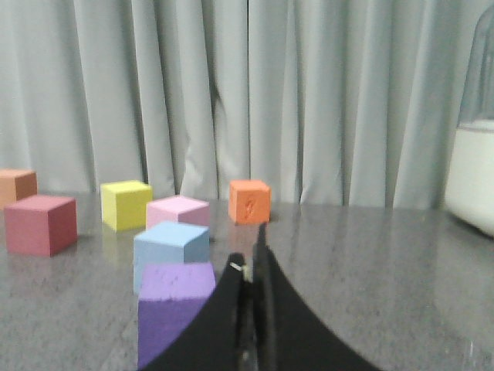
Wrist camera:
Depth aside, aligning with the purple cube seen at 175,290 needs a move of 0.06 metres to the left and 0.11 metres down.
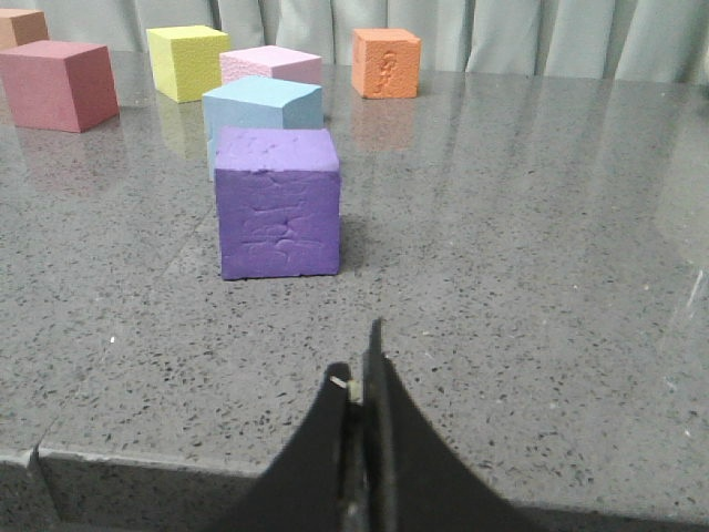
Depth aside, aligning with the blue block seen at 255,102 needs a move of 0.06 metres to the left and 0.04 metres up.
